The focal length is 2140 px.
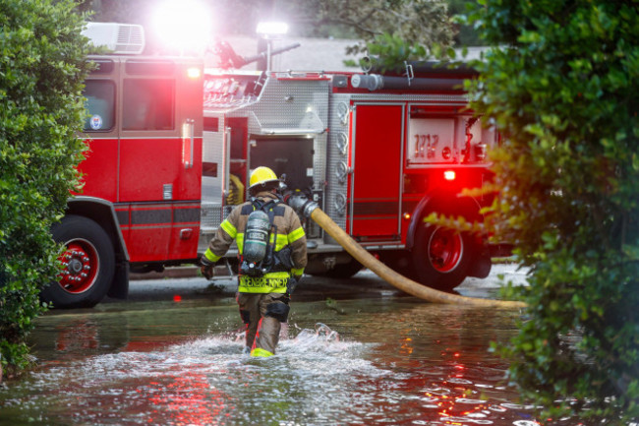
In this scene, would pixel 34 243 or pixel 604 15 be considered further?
pixel 34 243

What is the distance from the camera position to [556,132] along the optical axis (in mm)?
8704

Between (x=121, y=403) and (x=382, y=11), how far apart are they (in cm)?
2771

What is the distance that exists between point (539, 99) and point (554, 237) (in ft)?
2.08

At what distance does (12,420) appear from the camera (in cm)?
1257

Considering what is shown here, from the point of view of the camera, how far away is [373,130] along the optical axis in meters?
25.5

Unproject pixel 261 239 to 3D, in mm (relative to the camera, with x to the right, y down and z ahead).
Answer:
(-419, 193, 15623)

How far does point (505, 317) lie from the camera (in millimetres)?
22384

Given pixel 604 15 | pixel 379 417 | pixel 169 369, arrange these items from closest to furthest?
pixel 604 15 → pixel 379 417 → pixel 169 369

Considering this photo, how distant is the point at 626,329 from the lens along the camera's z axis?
8.52 metres

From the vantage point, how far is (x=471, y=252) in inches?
1066

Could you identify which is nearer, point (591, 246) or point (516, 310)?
point (591, 246)

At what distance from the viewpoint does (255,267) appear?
15.7 m

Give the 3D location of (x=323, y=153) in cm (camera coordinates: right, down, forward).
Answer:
(5, -70, 2550)

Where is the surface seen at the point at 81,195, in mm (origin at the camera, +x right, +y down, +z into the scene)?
(-2401, -178, 21597)

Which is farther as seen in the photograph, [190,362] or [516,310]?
[516,310]

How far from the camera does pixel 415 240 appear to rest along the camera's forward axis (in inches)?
1035

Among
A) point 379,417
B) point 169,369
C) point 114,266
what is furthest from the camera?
point 114,266

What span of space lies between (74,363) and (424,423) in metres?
4.08

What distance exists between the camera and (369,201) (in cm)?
2565

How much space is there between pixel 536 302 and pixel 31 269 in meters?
6.32

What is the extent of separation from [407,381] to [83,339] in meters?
4.15

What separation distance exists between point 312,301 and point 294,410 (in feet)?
36.1
